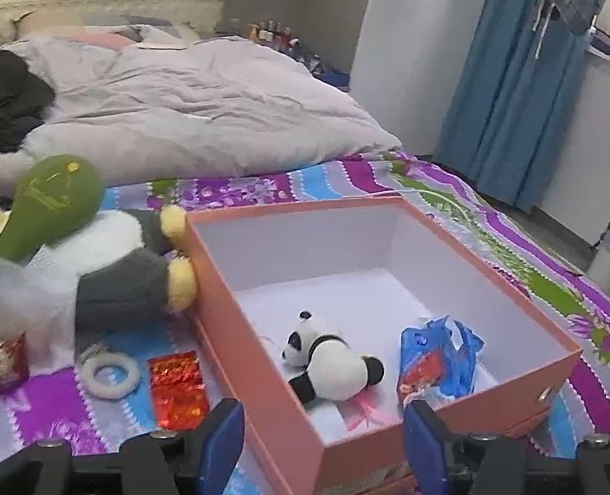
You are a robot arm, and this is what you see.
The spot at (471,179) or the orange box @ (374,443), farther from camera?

spot at (471,179)

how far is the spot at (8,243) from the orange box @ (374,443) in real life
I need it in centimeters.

40.3

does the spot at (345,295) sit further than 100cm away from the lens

No

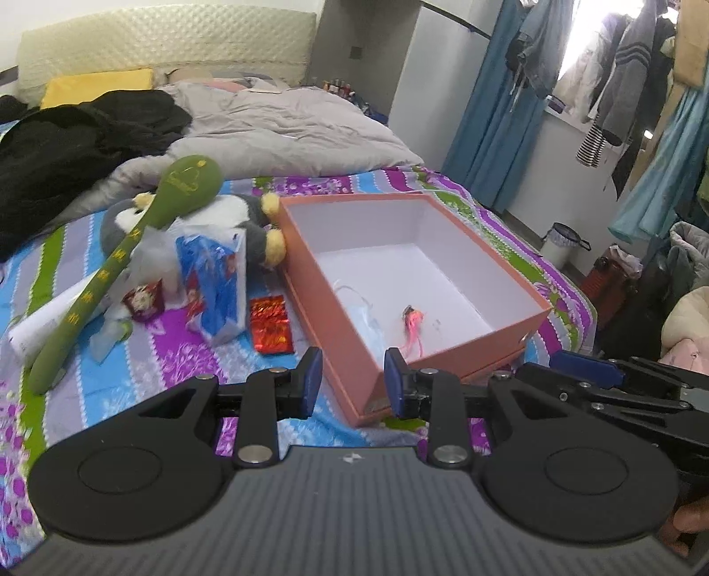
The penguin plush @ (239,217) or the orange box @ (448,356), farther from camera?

penguin plush

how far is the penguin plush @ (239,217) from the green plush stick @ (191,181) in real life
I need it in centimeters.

9.6

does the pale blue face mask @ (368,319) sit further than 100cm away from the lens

No

